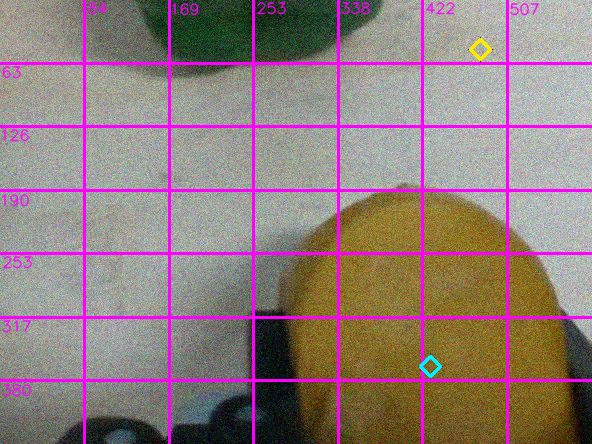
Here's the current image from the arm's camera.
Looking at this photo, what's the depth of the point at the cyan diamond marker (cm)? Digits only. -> 16.4
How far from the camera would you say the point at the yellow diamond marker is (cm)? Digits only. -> 25.8
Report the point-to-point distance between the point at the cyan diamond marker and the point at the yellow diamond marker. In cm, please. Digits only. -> 11.4
